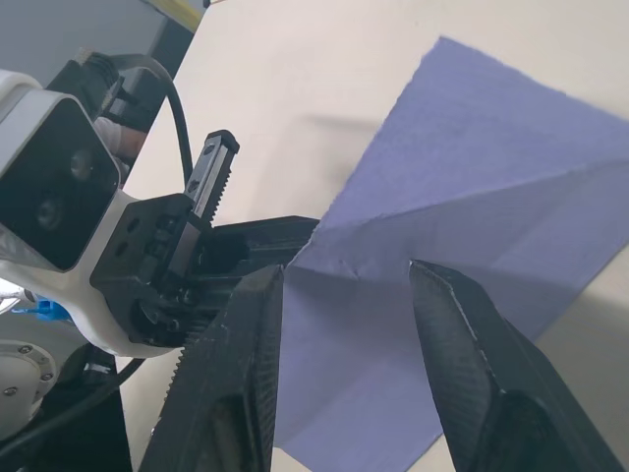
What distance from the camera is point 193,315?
129 millimetres

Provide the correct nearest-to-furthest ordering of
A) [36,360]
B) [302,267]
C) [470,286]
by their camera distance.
1. [470,286]
2. [302,267]
3. [36,360]

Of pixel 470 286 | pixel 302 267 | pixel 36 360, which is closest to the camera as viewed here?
pixel 470 286

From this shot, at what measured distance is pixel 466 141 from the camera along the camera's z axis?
0.097 m

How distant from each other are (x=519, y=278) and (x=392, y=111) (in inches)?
2.15

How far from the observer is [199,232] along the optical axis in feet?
0.435

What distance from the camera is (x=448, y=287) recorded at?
76mm

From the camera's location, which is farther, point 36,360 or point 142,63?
point 36,360

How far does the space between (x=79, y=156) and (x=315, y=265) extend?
0.074m

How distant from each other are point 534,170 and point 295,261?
0.066 meters

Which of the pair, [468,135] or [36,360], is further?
[36,360]

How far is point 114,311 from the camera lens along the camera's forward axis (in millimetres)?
126

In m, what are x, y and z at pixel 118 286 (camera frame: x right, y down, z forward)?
(-0.061, 0.017, 0.118)

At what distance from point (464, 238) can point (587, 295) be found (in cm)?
3.9

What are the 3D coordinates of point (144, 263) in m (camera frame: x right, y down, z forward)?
(-0.051, 0.009, 0.116)

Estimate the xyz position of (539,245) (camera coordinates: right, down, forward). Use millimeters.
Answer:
(58, 3, 99)

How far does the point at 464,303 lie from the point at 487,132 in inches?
1.91

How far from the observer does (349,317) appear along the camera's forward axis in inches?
4.29

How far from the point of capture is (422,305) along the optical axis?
87 millimetres

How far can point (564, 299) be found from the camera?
0.327ft

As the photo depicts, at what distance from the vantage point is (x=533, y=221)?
0.098 m

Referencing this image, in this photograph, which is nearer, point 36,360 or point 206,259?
point 206,259
